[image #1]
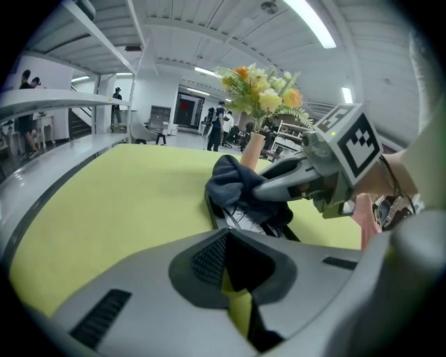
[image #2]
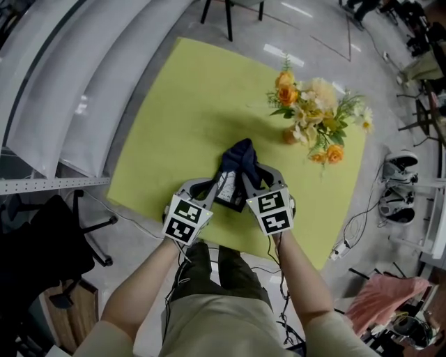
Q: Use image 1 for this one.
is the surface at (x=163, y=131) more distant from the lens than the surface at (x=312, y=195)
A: yes
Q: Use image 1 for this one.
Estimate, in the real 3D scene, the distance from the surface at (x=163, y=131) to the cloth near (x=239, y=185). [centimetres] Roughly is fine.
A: roughly 525 centimetres
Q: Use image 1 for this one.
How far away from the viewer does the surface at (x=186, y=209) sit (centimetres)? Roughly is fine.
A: roughly 16 centimetres
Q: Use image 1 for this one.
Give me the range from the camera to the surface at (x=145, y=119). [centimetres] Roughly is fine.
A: roughly 360 centimetres
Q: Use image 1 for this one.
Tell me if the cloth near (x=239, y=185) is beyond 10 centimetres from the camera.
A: yes
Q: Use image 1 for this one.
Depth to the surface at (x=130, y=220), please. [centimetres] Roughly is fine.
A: roughly 10 centimetres
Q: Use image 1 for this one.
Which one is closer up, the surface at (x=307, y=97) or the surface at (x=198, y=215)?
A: the surface at (x=198, y=215)
